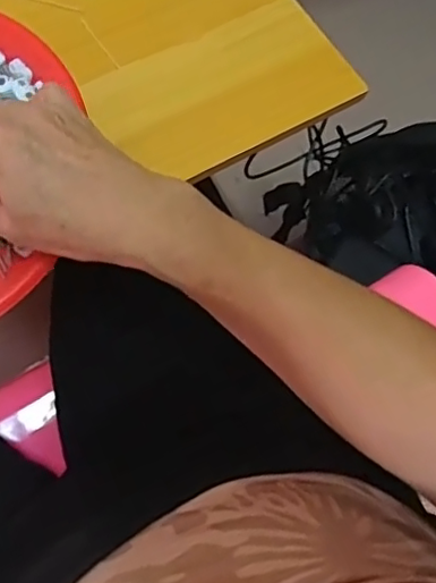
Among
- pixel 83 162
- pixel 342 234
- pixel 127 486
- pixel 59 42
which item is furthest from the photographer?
pixel 342 234

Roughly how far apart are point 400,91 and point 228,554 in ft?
3.328

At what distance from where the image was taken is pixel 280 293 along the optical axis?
0.318 metres

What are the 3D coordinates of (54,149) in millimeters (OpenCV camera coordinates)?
(-78, -68, 297)

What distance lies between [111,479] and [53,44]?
31.4cm

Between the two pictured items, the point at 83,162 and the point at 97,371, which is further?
the point at 97,371

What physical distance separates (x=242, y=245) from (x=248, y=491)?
5.11 inches

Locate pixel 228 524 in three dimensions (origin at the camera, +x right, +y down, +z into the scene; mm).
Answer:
(2, 109, 342)

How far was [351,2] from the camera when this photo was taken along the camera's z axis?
44.07 inches

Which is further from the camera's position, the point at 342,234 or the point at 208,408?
the point at 342,234

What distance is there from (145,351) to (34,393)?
0.410ft

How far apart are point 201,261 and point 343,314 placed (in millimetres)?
73

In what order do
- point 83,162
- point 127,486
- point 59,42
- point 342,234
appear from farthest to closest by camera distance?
1. point 342,234
2. point 127,486
3. point 59,42
4. point 83,162

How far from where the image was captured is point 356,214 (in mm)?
613

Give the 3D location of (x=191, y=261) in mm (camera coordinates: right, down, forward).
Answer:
(-13, -15, 309)

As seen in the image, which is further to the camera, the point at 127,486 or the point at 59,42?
the point at 127,486

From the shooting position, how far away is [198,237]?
12.19 inches

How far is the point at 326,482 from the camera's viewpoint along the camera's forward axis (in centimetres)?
38.3

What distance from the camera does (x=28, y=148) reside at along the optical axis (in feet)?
0.957

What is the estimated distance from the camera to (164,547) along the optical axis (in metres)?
0.334

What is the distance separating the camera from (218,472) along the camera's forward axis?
49.9 centimetres

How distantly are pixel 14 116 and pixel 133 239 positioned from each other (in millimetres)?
86

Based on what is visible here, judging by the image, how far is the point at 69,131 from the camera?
308mm
